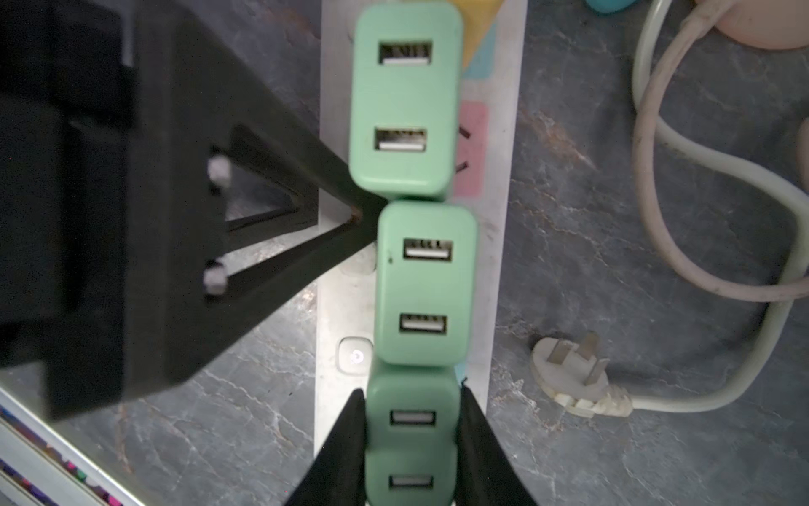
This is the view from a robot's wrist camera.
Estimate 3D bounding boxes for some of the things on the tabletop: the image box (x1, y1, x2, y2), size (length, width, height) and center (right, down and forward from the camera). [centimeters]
- white power plug: [531, 332, 632, 418]; [4.6, 3.2, 2.1]; [8.8, 5.8, 14.6] cm

